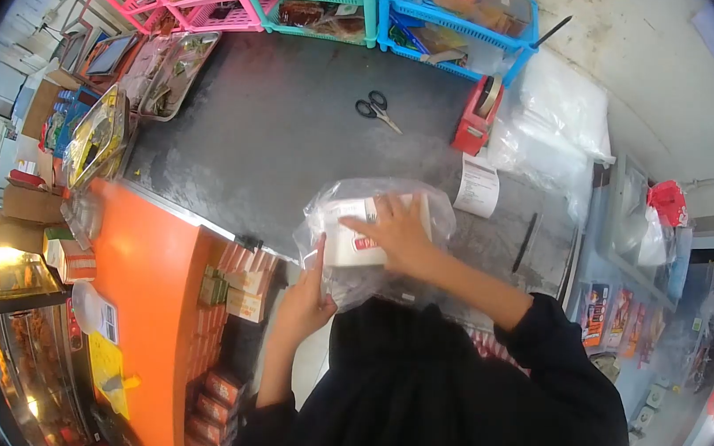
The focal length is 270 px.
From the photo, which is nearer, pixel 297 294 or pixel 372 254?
pixel 297 294

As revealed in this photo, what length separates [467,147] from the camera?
48.9 cm

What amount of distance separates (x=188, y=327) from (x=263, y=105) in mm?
582

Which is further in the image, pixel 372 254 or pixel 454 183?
pixel 454 183

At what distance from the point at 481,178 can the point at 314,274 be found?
35.5 centimetres

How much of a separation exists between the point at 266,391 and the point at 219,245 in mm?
474

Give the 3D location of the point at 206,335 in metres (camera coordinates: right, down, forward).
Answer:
(-0.646, 0.471, 0.955)

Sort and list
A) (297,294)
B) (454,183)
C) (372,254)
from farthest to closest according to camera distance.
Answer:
1. (454,183)
2. (372,254)
3. (297,294)

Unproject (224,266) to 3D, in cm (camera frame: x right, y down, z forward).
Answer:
(-41.8, 13.6, 77.7)

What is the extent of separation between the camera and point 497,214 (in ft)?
1.632

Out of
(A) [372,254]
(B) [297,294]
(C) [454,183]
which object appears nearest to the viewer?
(B) [297,294]

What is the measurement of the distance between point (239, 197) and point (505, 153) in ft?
1.856

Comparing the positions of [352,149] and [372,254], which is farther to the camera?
[352,149]

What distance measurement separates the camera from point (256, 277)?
1.037 meters

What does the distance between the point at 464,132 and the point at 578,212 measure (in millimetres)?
335

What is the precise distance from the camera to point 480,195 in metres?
0.470

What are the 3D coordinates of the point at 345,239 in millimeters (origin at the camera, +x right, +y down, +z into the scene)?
(-19, 26, 440)

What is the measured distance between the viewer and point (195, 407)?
0.912m

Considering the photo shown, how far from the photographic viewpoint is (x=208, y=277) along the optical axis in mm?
975

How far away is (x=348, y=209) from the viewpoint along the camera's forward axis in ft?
1.410

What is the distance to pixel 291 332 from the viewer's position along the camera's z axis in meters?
0.339

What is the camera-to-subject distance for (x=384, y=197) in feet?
1.344

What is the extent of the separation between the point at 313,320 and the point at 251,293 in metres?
0.817
